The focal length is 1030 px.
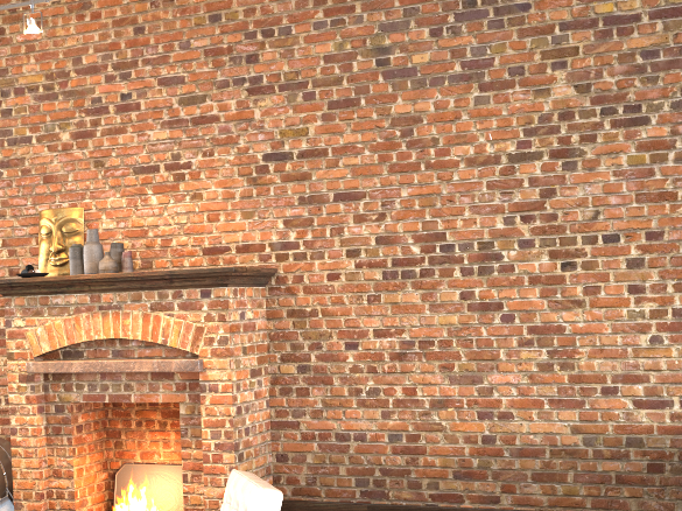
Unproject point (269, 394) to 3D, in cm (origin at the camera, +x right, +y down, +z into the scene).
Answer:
(-49, 97, 712)

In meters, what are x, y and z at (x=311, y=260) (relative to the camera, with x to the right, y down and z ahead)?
(-0.20, 0.04, 7.03)

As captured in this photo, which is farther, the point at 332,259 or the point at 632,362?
the point at 332,259

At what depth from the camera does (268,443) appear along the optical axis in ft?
23.2

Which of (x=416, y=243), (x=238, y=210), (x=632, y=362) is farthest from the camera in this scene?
(x=238, y=210)

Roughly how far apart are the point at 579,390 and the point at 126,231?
3.44m

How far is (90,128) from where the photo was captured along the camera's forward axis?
773cm

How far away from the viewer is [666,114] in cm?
621

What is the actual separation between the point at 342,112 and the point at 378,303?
130 cm

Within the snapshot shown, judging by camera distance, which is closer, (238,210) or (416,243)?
(416,243)

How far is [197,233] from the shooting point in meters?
7.37

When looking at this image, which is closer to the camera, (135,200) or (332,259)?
(332,259)

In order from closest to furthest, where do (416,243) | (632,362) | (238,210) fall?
(632,362)
(416,243)
(238,210)

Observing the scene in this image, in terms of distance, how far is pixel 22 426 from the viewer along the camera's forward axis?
7.24m

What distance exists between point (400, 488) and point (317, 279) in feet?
4.94

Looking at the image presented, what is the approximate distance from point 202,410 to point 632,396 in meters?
2.72

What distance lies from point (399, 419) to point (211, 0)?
10.5 feet

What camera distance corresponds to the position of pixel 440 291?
263 inches

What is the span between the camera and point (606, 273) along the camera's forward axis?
20.7 feet

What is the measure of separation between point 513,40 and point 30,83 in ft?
12.1

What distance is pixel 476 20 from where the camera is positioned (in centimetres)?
666

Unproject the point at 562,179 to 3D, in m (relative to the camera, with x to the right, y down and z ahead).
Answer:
(1.36, -0.46, 6.42)

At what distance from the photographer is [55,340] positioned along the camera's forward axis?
281 inches
